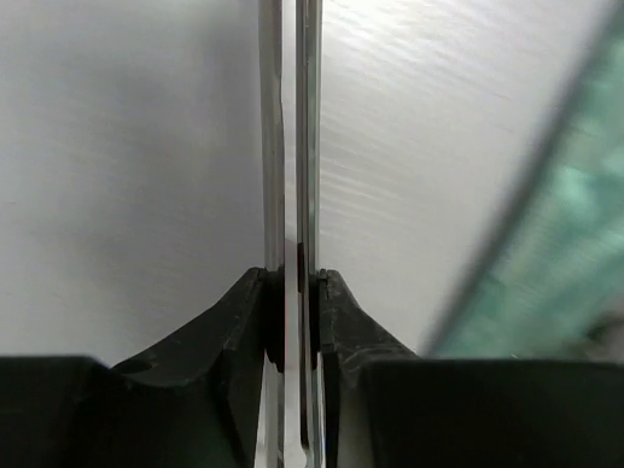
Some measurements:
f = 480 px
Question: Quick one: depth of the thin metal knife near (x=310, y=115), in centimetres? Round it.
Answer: 14 cm

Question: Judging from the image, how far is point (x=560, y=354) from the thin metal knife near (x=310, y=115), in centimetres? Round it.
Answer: 14 cm

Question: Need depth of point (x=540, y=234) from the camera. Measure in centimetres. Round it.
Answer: 17 cm

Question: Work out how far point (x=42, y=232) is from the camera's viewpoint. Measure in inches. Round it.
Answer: 6 in

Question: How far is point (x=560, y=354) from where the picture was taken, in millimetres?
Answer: 196 mm

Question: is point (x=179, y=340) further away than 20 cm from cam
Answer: No

